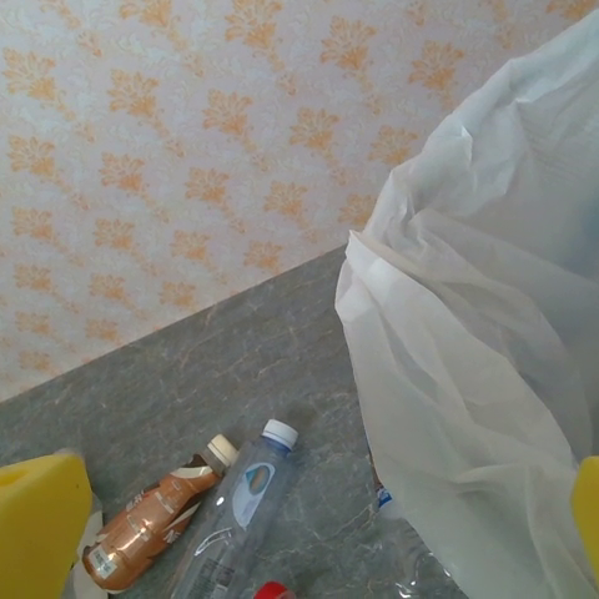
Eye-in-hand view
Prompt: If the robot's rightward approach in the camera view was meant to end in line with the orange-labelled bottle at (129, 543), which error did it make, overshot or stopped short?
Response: overshot

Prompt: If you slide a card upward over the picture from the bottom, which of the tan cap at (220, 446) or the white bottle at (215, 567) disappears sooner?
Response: the white bottle

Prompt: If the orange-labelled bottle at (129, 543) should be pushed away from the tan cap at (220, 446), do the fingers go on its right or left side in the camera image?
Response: right

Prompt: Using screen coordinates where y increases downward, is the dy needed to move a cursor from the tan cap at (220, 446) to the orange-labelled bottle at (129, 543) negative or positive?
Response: positive

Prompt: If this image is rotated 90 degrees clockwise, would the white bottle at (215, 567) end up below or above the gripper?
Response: above

